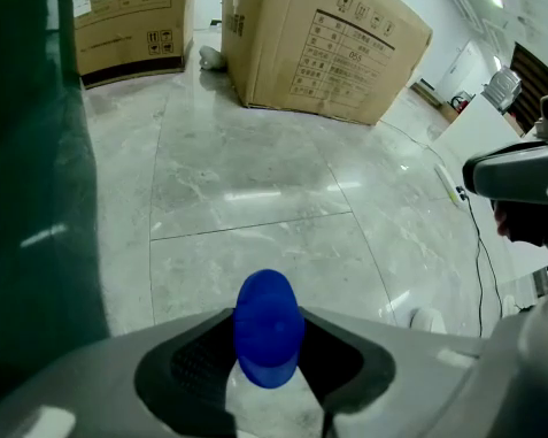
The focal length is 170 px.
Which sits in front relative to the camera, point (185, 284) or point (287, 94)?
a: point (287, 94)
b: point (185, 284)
b
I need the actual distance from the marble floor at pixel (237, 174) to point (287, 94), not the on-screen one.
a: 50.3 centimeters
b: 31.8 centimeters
b
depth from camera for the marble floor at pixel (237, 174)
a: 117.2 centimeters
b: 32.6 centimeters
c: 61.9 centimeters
b
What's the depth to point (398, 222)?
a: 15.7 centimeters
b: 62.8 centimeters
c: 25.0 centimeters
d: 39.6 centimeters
d
